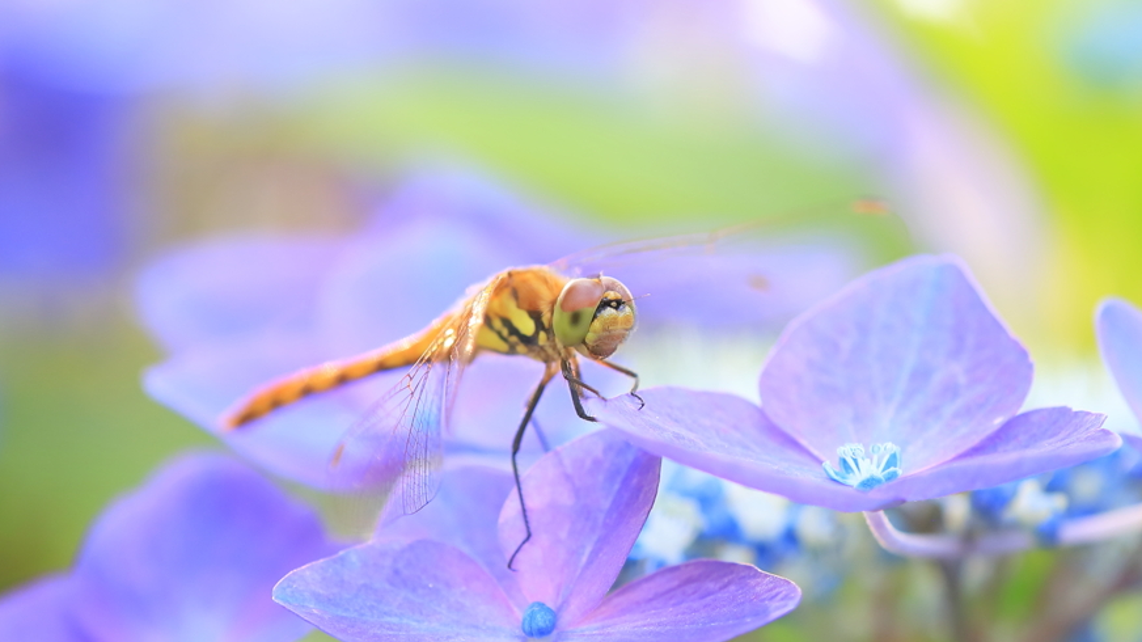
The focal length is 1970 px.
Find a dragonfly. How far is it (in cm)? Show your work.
Location: (500, 324)
Edge pixels: (227, 426), (876, 201)
Size in the image = sqrt((876 - 227)**2 + (426 - 201)**2) = 687 px
Physical size ~ 4.7 cm
Distance from the camera = focal length * physical size / size in the image = 1970 * 4.7 / 687 = 13.5 cm
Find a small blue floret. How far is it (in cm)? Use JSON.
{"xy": [866, 465], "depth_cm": 11.6}
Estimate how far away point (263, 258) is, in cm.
17.0
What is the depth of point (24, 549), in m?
0.201
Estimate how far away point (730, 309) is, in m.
0.175
